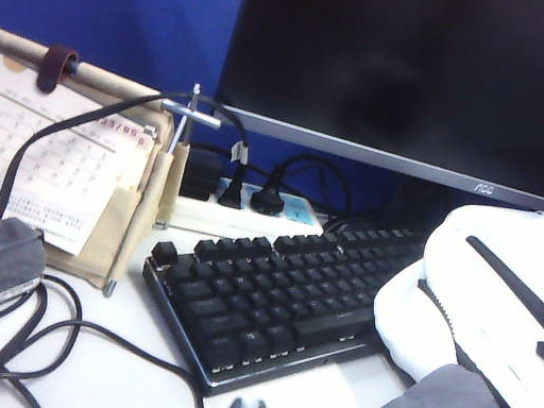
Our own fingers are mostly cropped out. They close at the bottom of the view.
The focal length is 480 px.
Query: Distance from the jaw tips to the calendar at (53, 156) along the approach axis? [inches]
Result: Around 11.0 inches forward.
Query: What left-right shift would put the TCP in line with the calendar at (53, 156)? [inches]
Result: I'd say 7.1 inches left.
Query: Are your fingers closer to the monitor at (424, 51) or the keyboard at (276, 290)?
Result: My pick is the keyboard.
